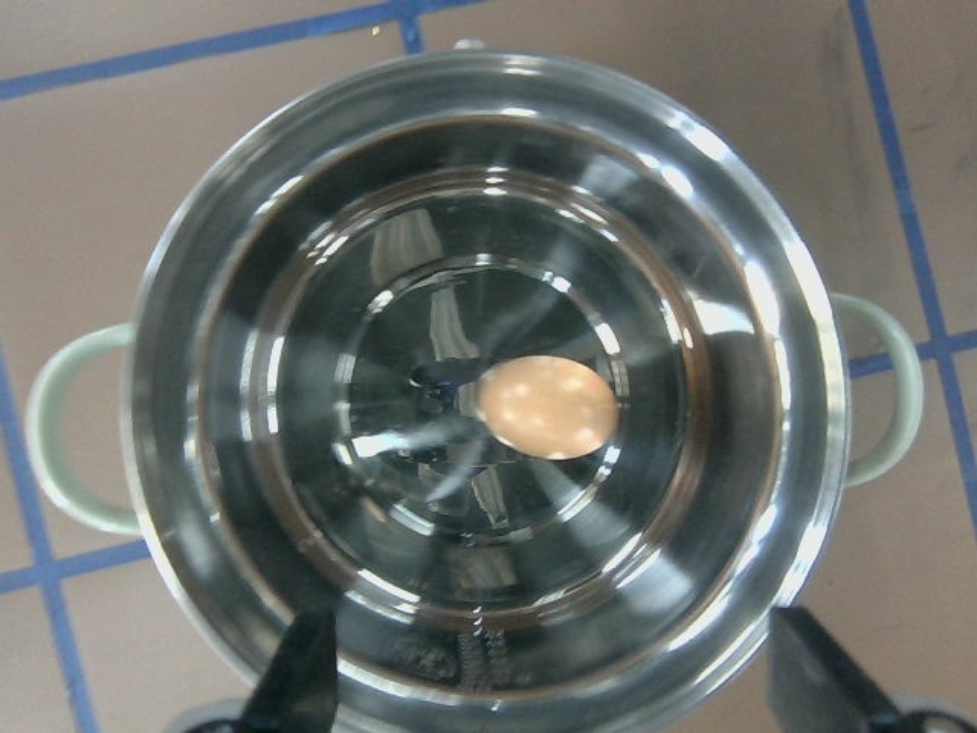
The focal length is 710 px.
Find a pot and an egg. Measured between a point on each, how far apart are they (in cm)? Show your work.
Pot: pixel (443, 217), depth ~ 29.9 cm
Egg: pixel (547, 405), depth ~ 27.4 cm
Offset in the image plane ~ 8.9 cm
Depth offset = 29.9 - 27.4 = 2.5 cm
Total distance = sqrt(offset in the image plane**2 + depth offset**2) = sqrt(8.9**2 + 2.5**2) = 9.2 cm
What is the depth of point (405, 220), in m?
0.296
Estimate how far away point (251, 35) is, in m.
0.352
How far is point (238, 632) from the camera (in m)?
0.229
